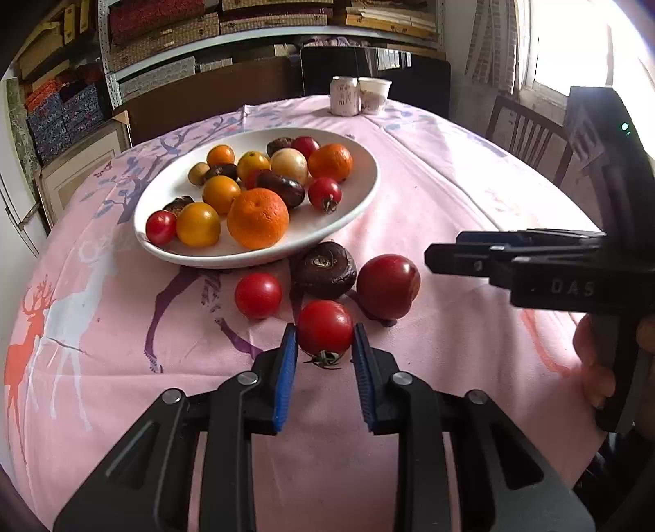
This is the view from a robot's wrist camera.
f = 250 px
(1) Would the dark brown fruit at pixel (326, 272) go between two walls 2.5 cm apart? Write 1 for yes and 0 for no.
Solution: 0
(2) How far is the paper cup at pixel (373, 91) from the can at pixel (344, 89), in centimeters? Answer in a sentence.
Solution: Going straight from the paper cup at pixel (373, 91) to the can at pixel (344, 89) covers 7 cm.
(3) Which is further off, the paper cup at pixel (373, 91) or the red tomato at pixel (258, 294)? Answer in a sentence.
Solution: Between the paper cup at pixel (373, 91) and the red tomato at pixel (258, 294), the greater distance from the camera belongs to the paper cup.
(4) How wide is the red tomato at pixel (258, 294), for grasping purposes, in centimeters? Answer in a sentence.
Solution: In reality, the red tomato at pixel (258, 294) is 3 cm wide.
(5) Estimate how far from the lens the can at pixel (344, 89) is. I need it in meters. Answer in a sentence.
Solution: The distance from the camera to the can at pixel (344, 89) is 0.43 m.
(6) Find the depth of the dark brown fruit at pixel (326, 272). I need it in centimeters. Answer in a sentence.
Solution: In camera coordinates, the dark brown fruit at pixel (326, 272) has a depth of 16 cm.
